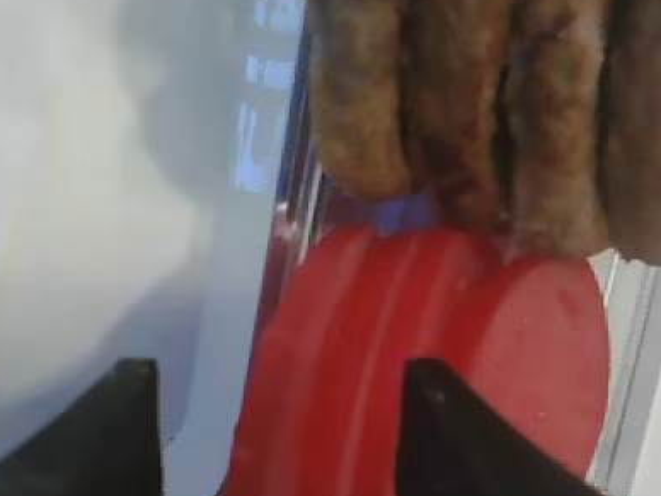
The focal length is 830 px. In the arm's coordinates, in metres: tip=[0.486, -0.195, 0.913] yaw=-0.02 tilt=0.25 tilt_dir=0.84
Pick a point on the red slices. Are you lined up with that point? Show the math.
Red slices: at (373, 336)
Going straight down, the gripper lands at: (265, 379)
Offset right in the image ≈ 0.022 m
Offset up in the image ≈ 0.002 m
Image right, in the arm's axes = (cos(yaw), sin(yaw)) = (cos(-0.02), sin(-0.02)) = (1.000, -0.020)
Image up, in the arm's axes = (-sin(yaw), cos(yaw)) = (0.020, 1.000)
Move = offset right × image right + offset up × image up = 0.022 × (1.000, -0.020) + 0.002 × (0.020, 1.000) = (0.022, 0.002) m
Target = tip + move = (0.486, -0.195) + (0.022, 0.002) = (0.508, -0.193) m
Distance to move = √(0.022² + 0.002²) = 0.022 m
Lined up (within 0.02 m)? 0.022 ≥ 0.02, so no
